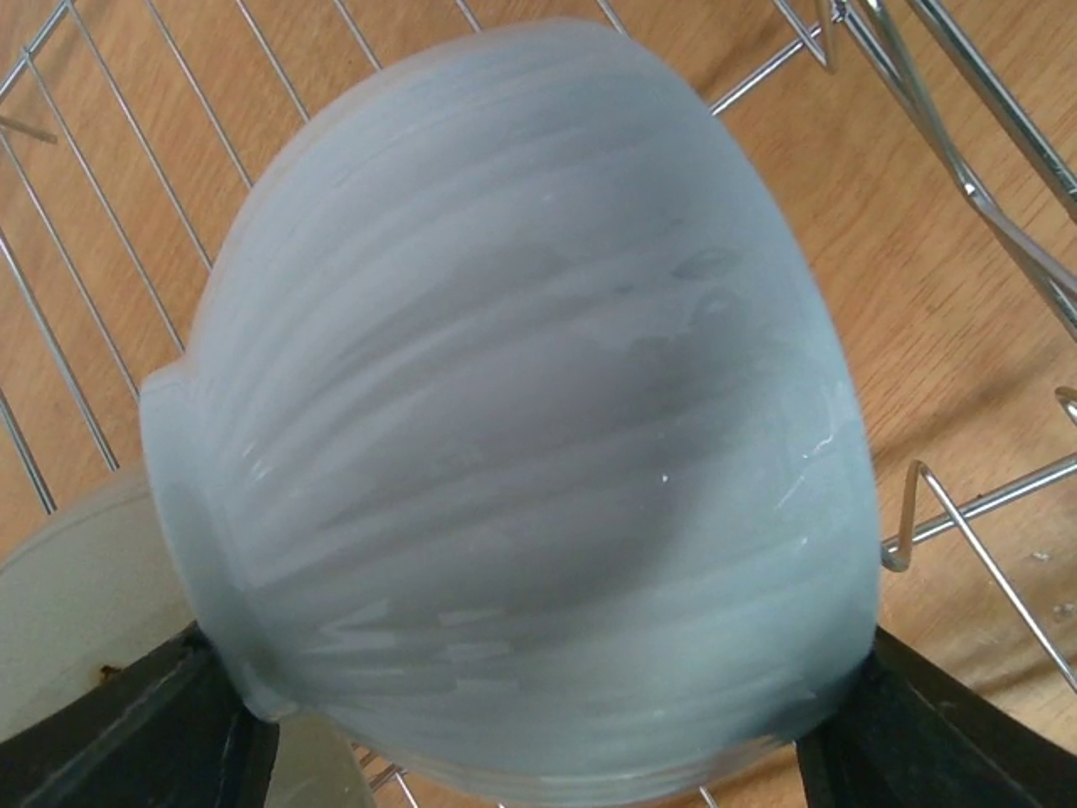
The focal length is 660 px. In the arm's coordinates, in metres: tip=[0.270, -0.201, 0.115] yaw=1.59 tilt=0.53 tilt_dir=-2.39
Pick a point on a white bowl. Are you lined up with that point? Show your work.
White bowl: at (507, 453)
Where the gripper would land: (537, 632)
Offset right in the picture: about 0.010 m, after correcting for the viewing angle (in raw pixels, the point is left of the landing spot)
Offset up in the picture: about 0.031 m
Picture right, in the arm's axes = (cos(yaw), sin(yaw)) = (cos(1.59), sin(1.59)) = (-0.019, 1.000)
Picture up, in the arm's axes = (-sin(yaw), cos(yaw)) = (-1.000, -0.019)
Move = offset right * picture right + offset up * picture up = 0.010 * (-0.019, 1.000) + 0.031 * (-1.000, -0.019) = (-0.031, 0.009) m
Target = tip + move = (0.270, -0.201) + (-0.031, 0.009) = (0.239, -0.192) m
Distance to move = sqrt((-0.031)^2 + 0.009^2) = 0.032 m
Lined up (within 0.02 m)? 0.032 >= 0.02, so no
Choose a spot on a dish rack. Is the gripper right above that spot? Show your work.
Dish rack: at (896, 71)
Where the gripper would land: (537, 632)
Offset right in the picture: about 0.054 m
Offset up in the picture: about 0.111 m
Picture right, in the arm's axes = (cos(yaw), sin(yaw)) = (cos(1.59), sin(1.59)) = (-0.019, 1.000)
Picture up, in the arm's axes = (-sin(yaw), cos(yaw)) = (-1.000, -0.019)
Move = offset right * picture right + offset up * picture up = 0.054 * (-0.019, 1.000) + 0.111 * (-1.000, -0.019) = (-0.112, 0.052) m
Target = tip + move = (0.270, -0.201) + (-0.112, 0.052) = (0.158, -0.149) m
Distance to move = sqrt((-0.112)^2 + 0.052^2) = 0.123 m
Lined up (within 0.02 m)? 0.123 >= 0.02, so no
